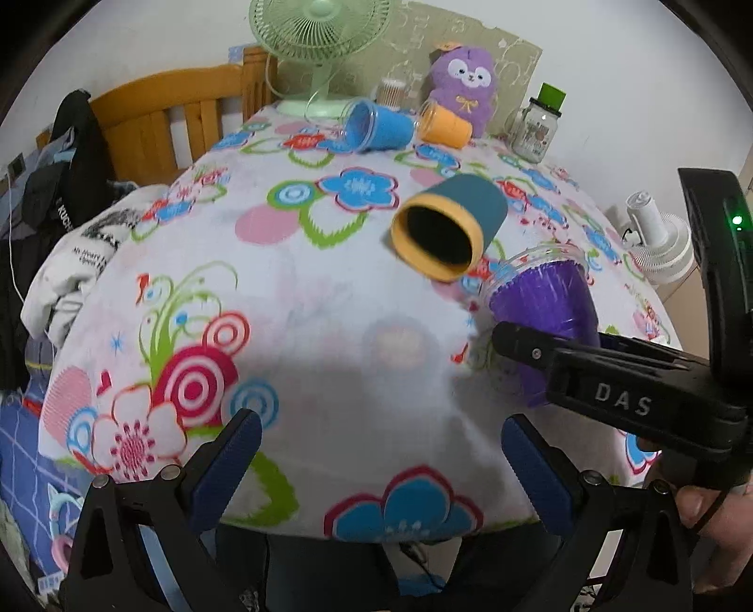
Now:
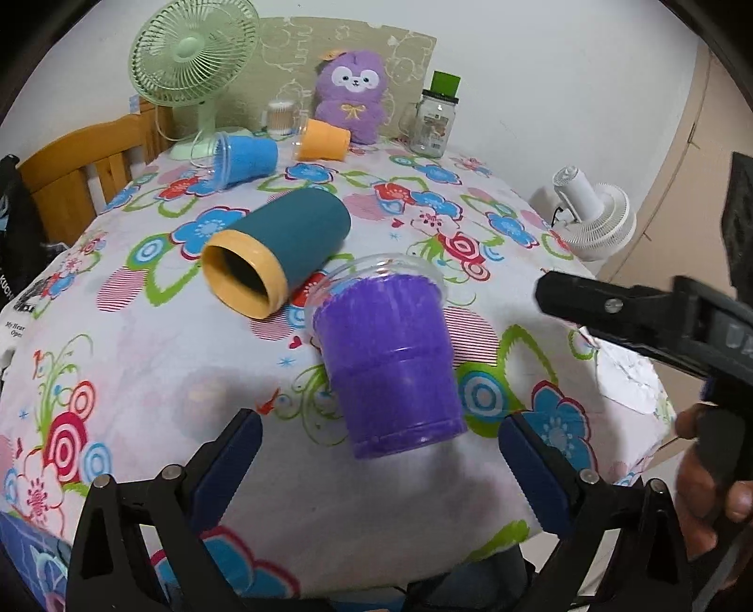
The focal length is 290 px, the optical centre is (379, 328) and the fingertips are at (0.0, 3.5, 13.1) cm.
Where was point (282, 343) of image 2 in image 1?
[461, 305]
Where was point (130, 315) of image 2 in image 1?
[288, 252]
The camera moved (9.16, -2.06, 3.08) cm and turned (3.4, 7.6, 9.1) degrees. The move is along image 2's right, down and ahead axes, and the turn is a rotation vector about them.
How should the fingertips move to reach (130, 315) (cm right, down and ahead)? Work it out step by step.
Match in image 1: (288, 252)
Lens distortion: too large to triangulate
Depth by eye ≈ 16.1 cm
Right of the camera ≈ -19.1 cm
Down from the camera ≈ -1.0 cm
From the fingertips = (right, down, depth) − fingertips = (-19.1, -1.0, 16.1) − (0.0, 3.5, 13.1) = (-19.1, -4.5, 3.0) cm
Between the fingers? no
